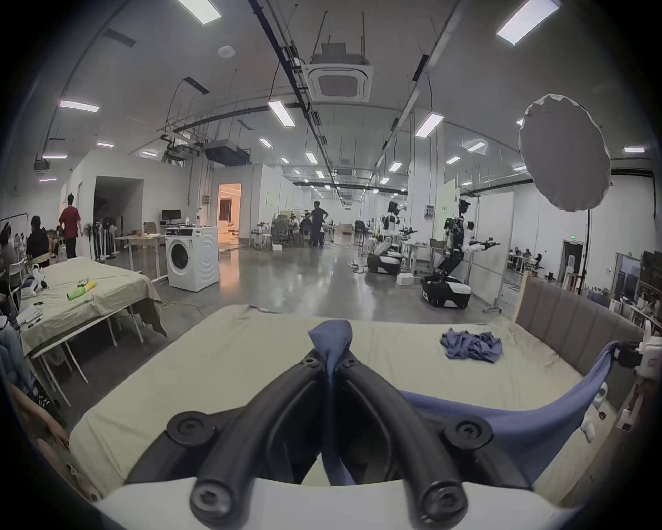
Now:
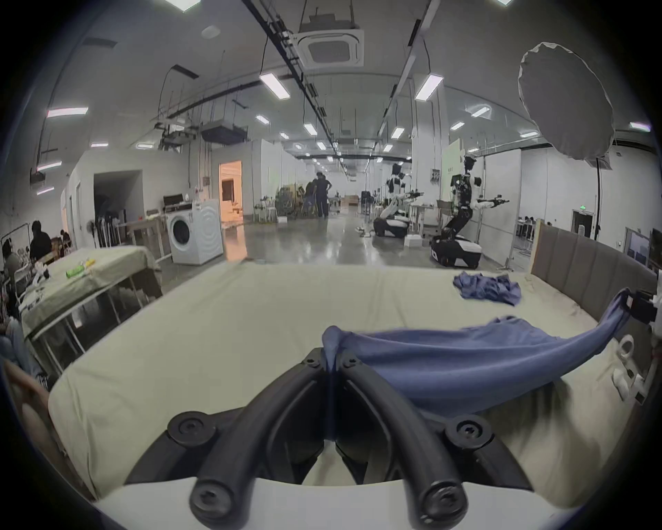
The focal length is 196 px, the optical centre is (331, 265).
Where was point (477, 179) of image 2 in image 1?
[470, 223]
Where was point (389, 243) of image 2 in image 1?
[381, 280]
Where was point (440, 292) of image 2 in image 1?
[428, 351]
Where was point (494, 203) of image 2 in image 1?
[486, 246]
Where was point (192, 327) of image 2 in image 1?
[210, 383]
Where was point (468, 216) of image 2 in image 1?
[460, 258]
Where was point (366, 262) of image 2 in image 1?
[358, 299]
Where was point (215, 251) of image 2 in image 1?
[211, 279]
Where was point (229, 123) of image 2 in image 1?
[233, 144]
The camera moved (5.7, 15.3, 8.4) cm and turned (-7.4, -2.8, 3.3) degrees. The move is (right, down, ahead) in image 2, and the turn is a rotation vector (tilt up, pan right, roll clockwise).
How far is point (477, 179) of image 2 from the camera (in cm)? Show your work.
In image 1: (470, 223)
Lens distortion: too large to triangulate
Estimated depth ≈ 184.5 cm
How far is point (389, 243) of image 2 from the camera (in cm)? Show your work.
In image 1: (381, 280)
Lens distortion: small
Without the rotation = (381, 280) rotated by (7.4, 2.8, -3.3) degrees = (391, 251)
Shift in y = 251 − 243 = 8 px, too small to triangulate
Estimated depth ≈ 349.1 cm
